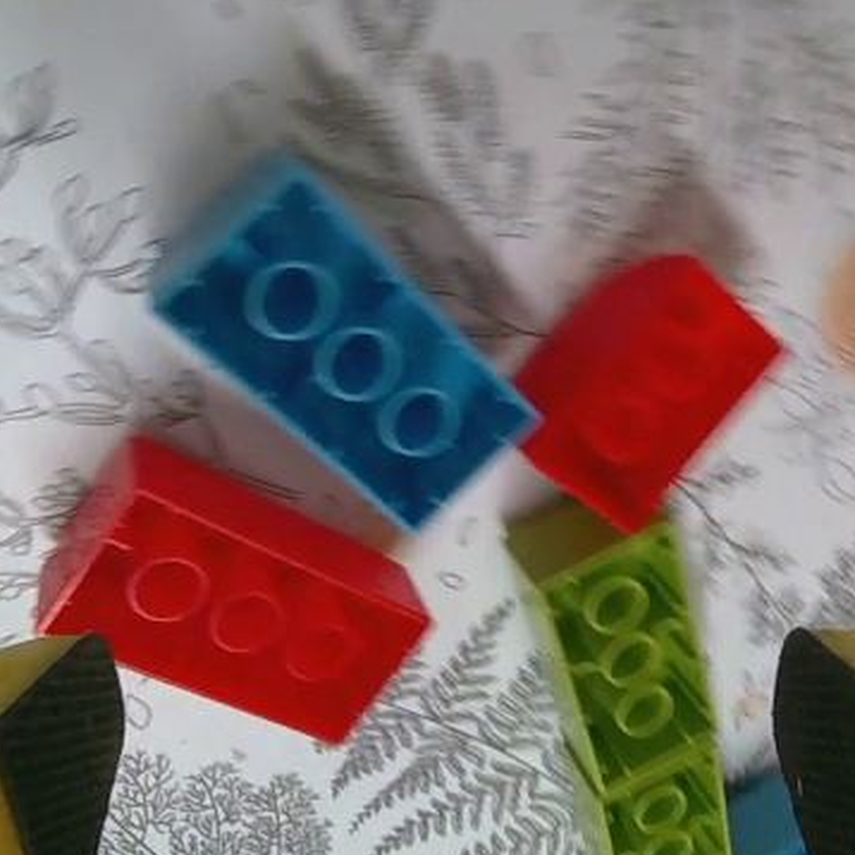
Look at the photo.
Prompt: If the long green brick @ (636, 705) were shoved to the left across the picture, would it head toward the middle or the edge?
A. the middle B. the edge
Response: A.

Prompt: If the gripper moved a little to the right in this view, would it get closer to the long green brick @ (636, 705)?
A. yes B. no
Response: A.

